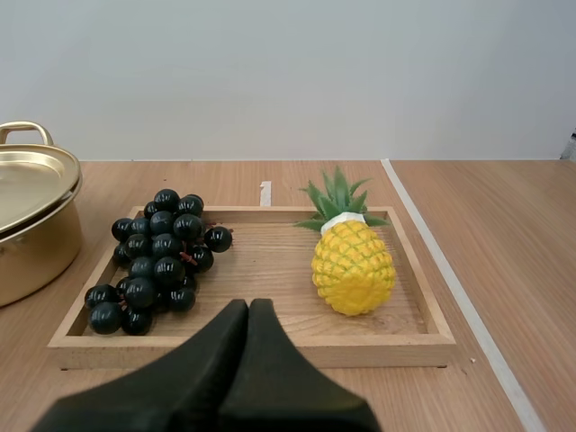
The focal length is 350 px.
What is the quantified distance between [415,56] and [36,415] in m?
0.482

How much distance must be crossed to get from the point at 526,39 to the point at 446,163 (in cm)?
16.7

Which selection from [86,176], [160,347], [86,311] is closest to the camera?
[160,347]

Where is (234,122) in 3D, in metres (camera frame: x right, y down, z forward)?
(-0.073, -0.127, 0.456)

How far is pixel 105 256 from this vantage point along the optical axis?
28.7cm

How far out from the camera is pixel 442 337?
8.96 inches

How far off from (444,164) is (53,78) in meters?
0.513

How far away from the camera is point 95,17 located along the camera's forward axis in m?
0.379

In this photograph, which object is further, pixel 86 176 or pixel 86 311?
pixel 86 176

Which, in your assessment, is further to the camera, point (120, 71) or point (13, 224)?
point (120, 71)

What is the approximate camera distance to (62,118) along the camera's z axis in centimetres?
44.5

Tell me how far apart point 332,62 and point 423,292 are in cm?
29.2

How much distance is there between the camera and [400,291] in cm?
28.2

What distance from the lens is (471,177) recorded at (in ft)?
1.493

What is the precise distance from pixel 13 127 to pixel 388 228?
15.23 inches

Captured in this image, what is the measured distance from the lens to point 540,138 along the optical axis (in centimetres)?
48.3

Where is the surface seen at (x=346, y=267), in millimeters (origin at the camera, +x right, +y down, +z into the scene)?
(36, 31, 228)

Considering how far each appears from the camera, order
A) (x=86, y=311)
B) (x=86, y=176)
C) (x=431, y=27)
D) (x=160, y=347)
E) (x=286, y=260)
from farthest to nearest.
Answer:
(x=86, y=176) → (x=431, y=27) → (x=286, y=260) → (x=86, y=311) → (x=160, y=347)

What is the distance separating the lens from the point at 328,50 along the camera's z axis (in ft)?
1.338

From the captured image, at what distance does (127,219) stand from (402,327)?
239 millimetres

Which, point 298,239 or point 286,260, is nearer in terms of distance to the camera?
point 286,260

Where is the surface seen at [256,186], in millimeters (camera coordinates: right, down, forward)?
(-42, -40, 429)

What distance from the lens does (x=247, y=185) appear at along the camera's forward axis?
0.431 metres
